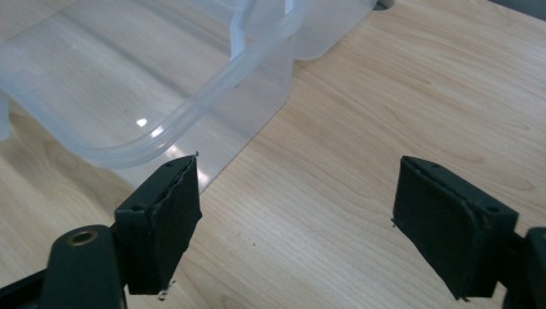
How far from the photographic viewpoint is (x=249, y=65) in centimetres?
17.7

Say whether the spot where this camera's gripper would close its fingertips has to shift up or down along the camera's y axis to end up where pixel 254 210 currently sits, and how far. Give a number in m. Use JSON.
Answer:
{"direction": "down", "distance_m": 0.039}

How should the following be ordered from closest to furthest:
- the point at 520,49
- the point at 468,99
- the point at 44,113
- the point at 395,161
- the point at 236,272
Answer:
the point at 44,113 < the point at 236,272 < the point at 395,161 < the point at 468,99 < the point at 520,49

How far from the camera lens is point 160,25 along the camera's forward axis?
0.336m

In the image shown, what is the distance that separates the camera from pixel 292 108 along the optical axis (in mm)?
277

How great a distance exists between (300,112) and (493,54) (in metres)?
0.239

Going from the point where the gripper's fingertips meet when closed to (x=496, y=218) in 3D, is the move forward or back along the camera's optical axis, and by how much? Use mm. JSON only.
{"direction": "back", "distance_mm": 50}

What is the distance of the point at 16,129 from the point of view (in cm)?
26.2

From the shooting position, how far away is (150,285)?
0.225 ft

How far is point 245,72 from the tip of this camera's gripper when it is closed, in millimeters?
90

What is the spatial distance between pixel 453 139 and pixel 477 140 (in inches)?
0.86

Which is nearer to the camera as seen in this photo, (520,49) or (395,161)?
(395,161)

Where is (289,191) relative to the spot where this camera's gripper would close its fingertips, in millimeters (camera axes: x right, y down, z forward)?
(5, 24, 122)

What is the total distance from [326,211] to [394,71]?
0.179m

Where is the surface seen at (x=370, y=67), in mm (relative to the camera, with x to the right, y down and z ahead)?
(106, -94, 304)

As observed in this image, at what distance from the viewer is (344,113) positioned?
274 mm

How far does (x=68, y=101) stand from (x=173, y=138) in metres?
0.203

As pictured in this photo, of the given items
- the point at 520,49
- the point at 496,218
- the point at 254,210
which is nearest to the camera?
the point at 496,218

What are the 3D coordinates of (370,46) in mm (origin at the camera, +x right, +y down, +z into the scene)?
(112, -123, 320)

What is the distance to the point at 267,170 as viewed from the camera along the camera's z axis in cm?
24.3

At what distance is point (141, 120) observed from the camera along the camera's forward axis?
0.268 metres

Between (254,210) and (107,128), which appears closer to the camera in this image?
(254,210)

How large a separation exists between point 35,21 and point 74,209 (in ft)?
0.880

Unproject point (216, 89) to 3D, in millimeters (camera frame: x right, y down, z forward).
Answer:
(-33, -38, 165)

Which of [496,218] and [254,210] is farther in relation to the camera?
[254,210]

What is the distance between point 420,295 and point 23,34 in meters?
0.481

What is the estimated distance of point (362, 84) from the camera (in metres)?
0.292
